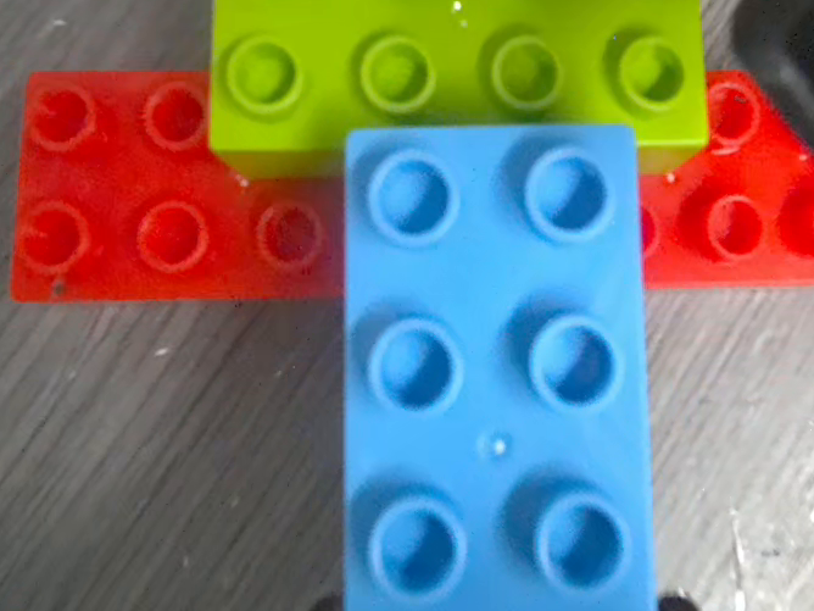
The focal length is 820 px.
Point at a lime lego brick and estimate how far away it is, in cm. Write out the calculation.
Location: (390, 10)
Endpoints: (213, 38), (701, 38)
Span in pixels = 701 - 213 = 488 px
Physical span ≈ 6.2 cm
Distance = focal length · physical span / span in pixels = 820 · 6.2 / 488 = 10.4 cm
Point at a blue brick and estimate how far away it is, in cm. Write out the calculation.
Location: (496, 289)
Endpoints: (346, 469), (650, 459)
Span in pixels = √((650 - 346)² + (469 - 459)²) = 304 px
Physical span ≈ 3.1 cm
Distance = focal length · physical span / span in pixels = 820 · 3.1 / 304 = 8.4 cm
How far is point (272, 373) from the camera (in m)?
0.133
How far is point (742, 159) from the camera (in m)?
0.129
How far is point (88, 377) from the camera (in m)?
0.130
